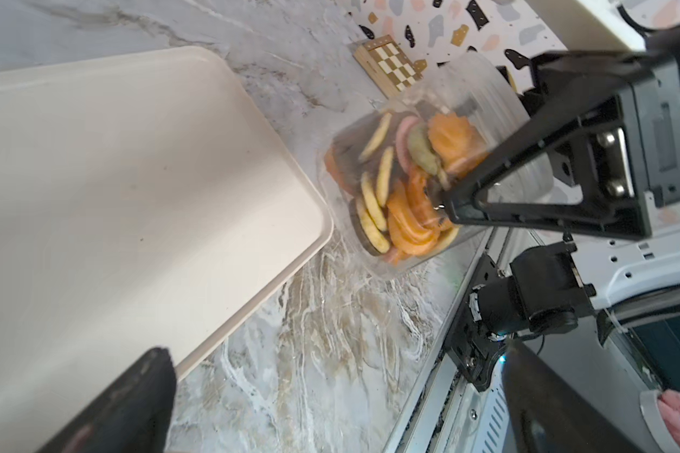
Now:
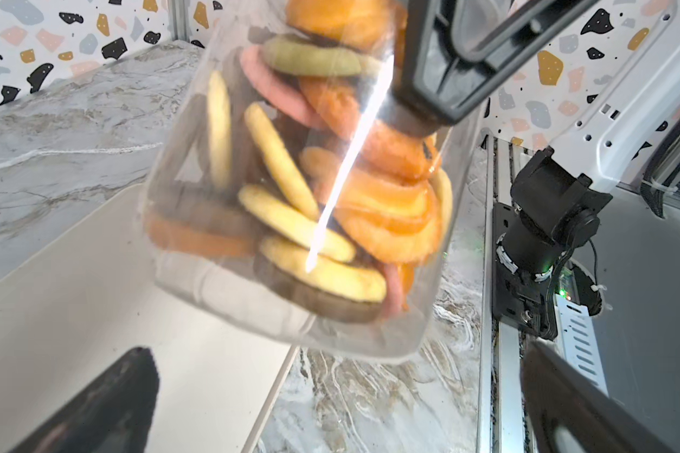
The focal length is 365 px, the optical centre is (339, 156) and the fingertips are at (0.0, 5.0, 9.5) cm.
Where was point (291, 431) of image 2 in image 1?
[253, 343]
